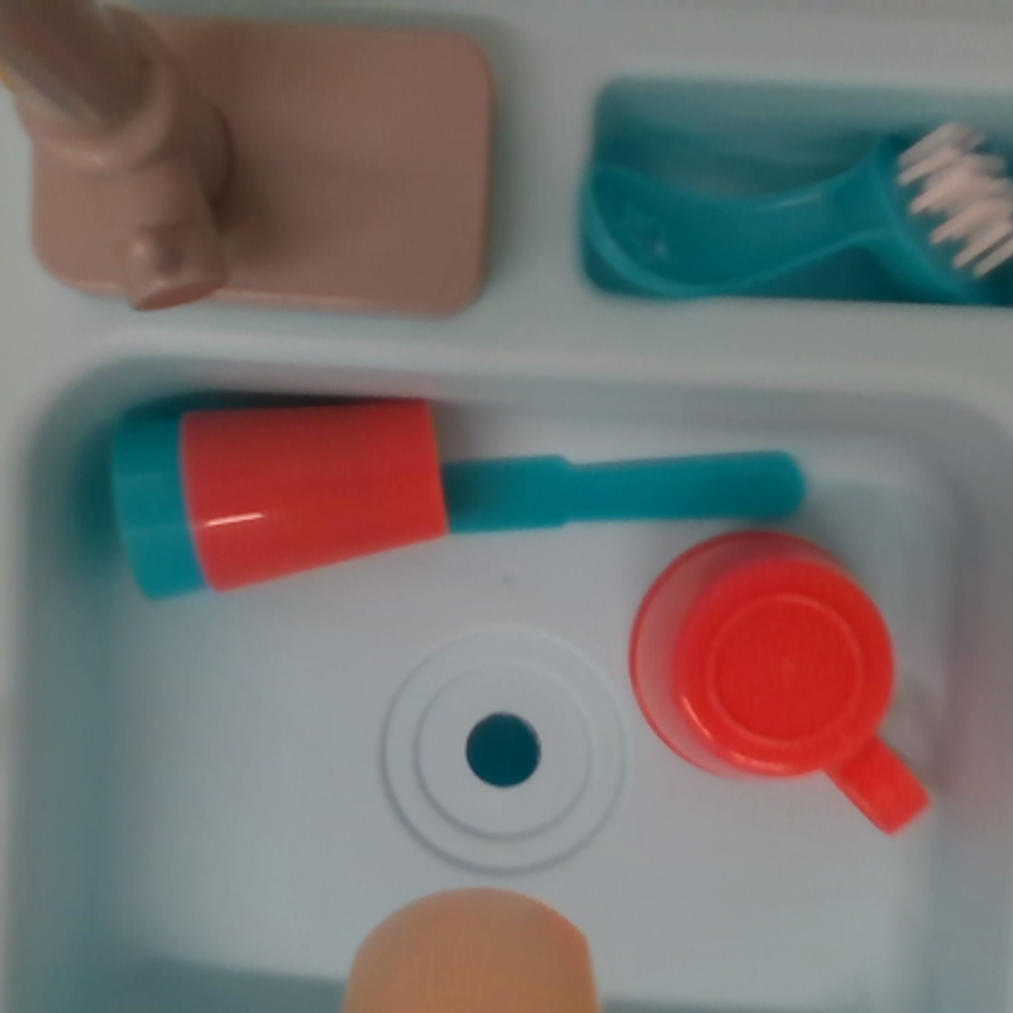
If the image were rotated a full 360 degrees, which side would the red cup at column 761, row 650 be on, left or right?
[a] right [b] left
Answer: a
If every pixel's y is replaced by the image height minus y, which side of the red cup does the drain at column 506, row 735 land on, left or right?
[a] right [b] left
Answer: b
